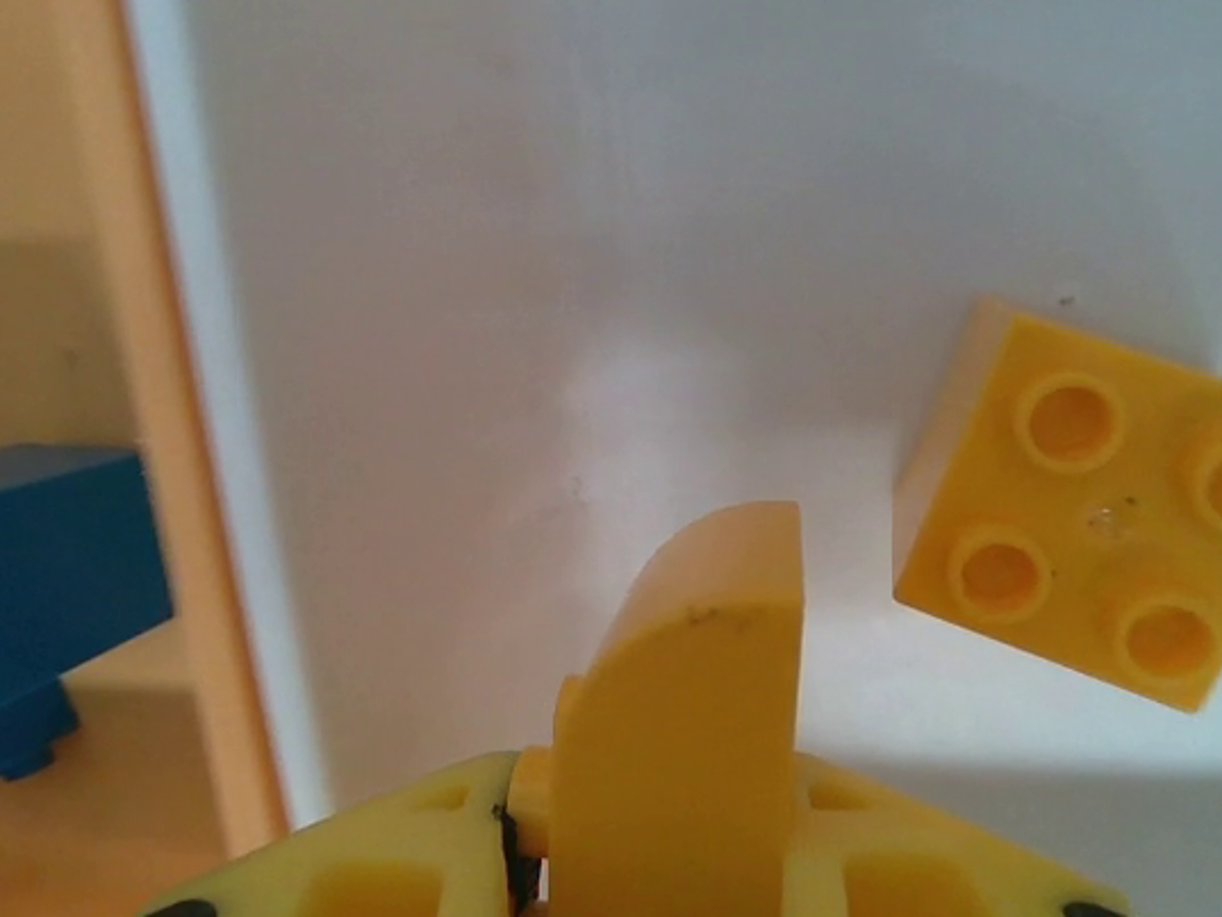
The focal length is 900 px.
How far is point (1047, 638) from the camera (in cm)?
9.3
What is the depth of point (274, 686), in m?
0.167
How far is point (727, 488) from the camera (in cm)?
13.5
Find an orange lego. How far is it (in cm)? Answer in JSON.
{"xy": [1104, 501], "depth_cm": 8.8}
